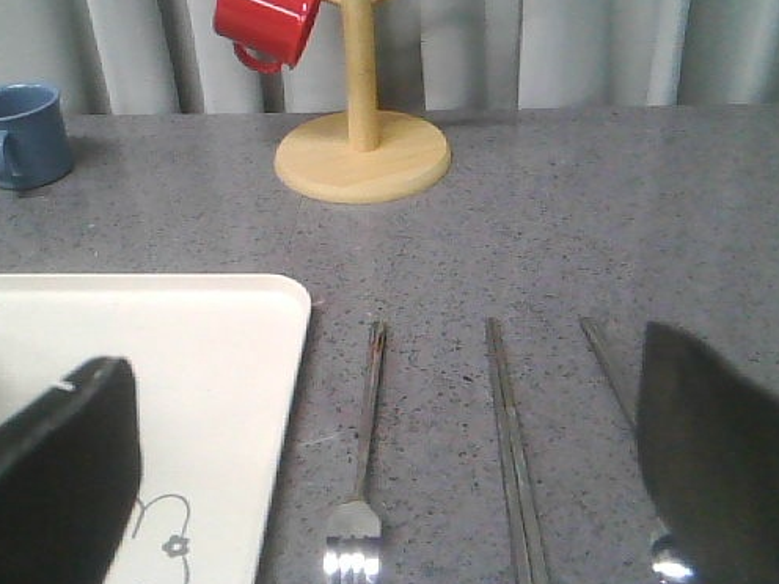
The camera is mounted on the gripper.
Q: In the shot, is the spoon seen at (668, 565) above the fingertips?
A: No.
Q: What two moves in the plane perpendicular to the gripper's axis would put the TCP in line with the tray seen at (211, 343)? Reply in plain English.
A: In the gripper's own frame, pointing the fingers straight at the tray seen at (211, 343) calls for a shift of 10.6 cm to the left and 17.5 cm down.
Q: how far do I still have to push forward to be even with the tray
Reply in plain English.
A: 30.6 cm or so.
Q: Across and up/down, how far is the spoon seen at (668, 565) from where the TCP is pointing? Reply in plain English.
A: The offset is 12.1 cm to the right and 19.7 cm down.
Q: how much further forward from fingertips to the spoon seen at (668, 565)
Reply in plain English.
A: 16.2 cm along the approach axis.
